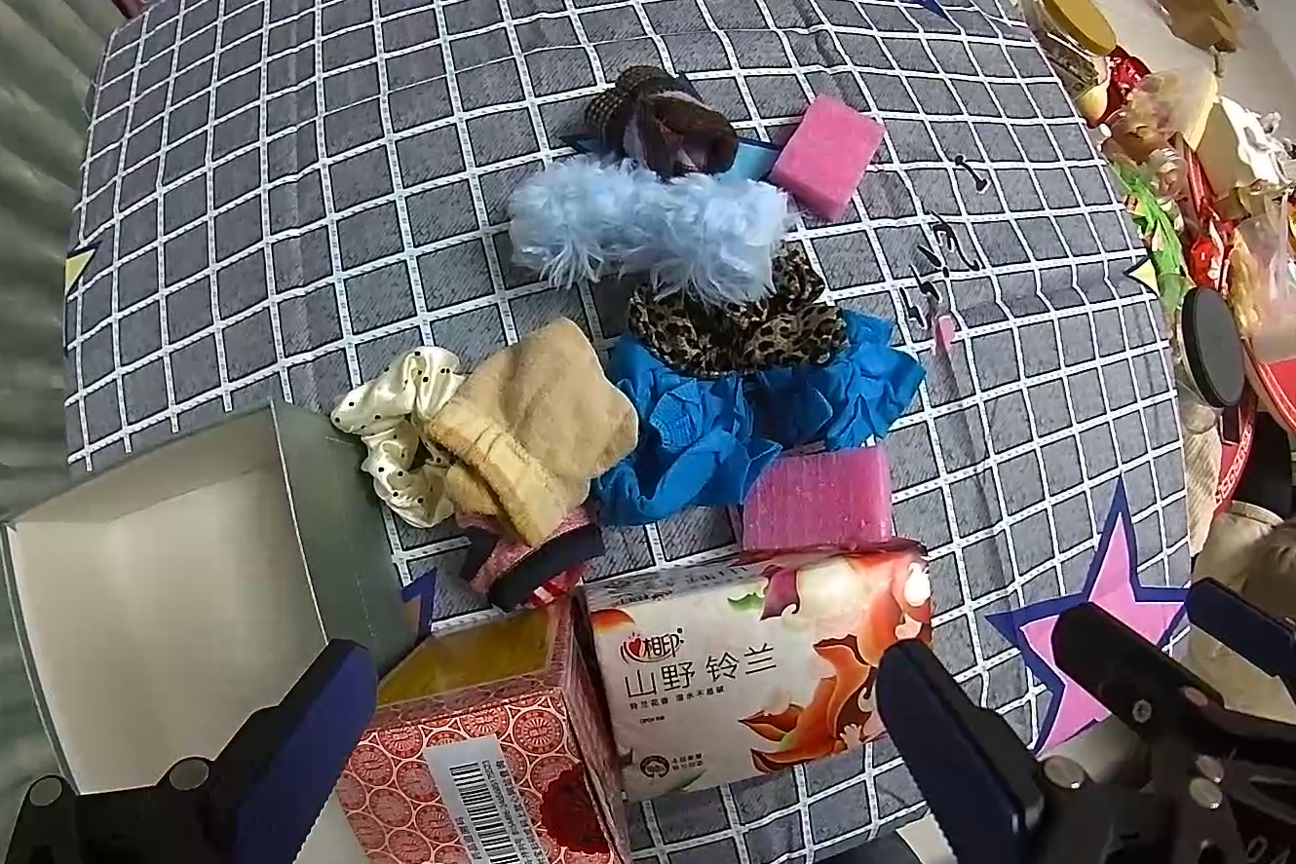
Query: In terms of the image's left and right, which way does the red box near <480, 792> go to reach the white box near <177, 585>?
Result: Left
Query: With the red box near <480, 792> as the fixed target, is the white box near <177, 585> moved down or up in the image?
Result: Down
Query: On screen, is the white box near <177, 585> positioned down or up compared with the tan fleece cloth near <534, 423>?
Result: Down
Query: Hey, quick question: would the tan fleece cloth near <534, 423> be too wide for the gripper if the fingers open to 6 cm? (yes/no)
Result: Yes
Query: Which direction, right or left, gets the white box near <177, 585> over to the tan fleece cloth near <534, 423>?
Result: Right
